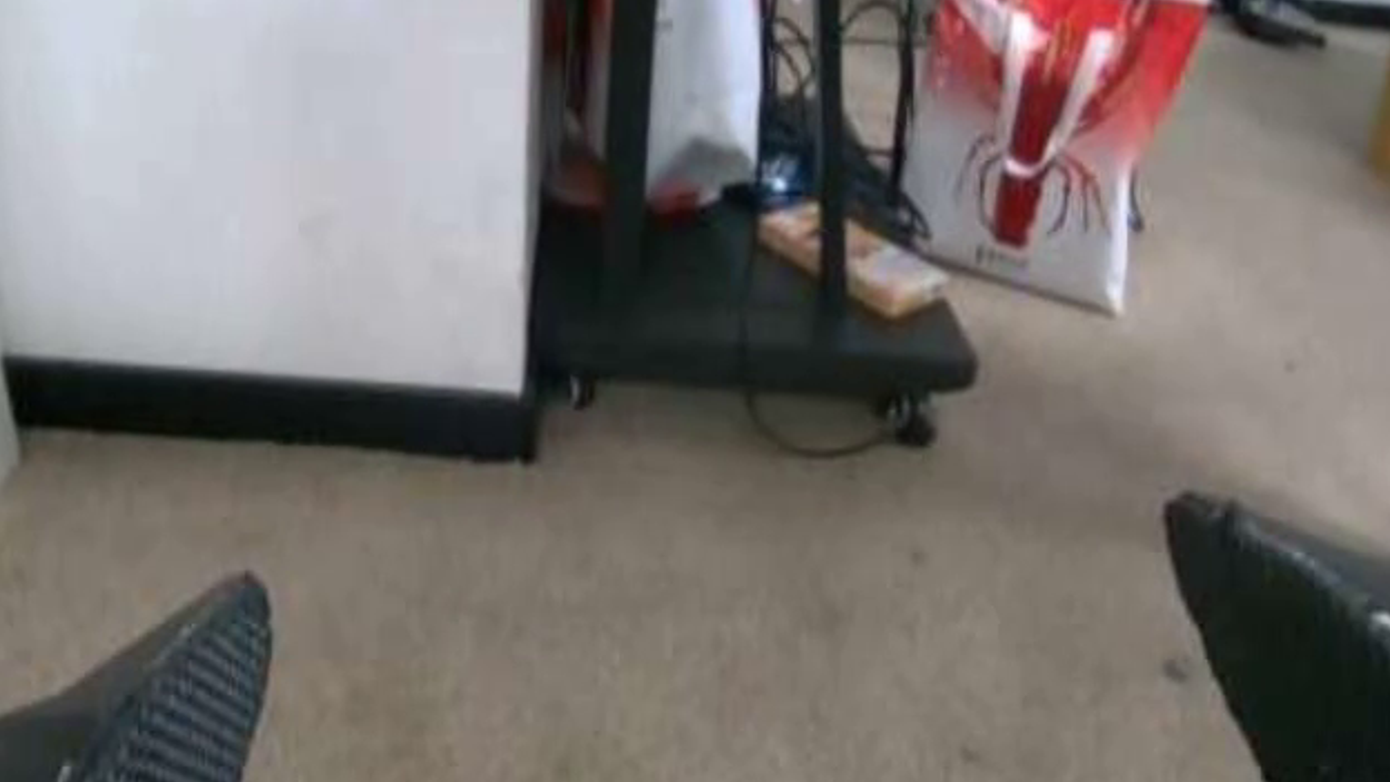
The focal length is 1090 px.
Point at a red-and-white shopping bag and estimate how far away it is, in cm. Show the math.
Location: (1061, 47)
Opposite edges: (924, 76), (1149, 139)
Size in pixels = √((1149 − 924)² + (139 − 76)²) = 234 px
True size ≈ 25.3 cm
Depth = focal length × true size ÷ size in pixels = 1090 × 25.3 ÷ 234 = 117.9 cm
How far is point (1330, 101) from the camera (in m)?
2.211
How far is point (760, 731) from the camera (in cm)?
71.8
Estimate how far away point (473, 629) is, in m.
0.768
